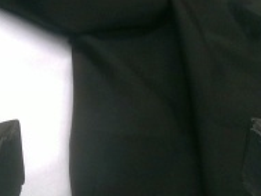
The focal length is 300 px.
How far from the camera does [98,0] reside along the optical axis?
0.209 m

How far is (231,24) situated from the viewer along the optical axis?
24.8cm

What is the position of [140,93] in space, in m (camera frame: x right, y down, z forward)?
(0.006, -0.003, 0.194)

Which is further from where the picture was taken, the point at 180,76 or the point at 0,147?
the point at 180,76

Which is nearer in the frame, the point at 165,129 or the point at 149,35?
the point at 165,129

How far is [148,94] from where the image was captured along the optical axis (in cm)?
19.5

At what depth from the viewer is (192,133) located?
0.622 feet

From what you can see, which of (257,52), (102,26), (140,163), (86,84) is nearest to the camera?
(140,163)

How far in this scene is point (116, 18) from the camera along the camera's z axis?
21.2 cm

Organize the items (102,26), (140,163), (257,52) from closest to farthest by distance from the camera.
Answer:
(140,163)
(102,26)
(257,52)

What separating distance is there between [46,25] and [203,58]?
0.112 m

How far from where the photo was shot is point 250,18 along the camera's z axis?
0.264 meters

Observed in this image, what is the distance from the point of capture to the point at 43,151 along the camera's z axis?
0.156 meters

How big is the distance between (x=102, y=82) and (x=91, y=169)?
0.194 ft

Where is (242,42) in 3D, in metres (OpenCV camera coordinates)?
(0.087, -0.043, 0.246)

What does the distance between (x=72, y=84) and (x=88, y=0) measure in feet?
0.199

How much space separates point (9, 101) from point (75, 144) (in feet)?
0.154

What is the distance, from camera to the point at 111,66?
19.9cm

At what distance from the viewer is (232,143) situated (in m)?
0.190

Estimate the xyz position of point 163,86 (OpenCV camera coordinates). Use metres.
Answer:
(0.021, -0.007, 0.203)

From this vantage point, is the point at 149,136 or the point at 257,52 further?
the point at 257,52

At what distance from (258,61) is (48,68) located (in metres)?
0.159
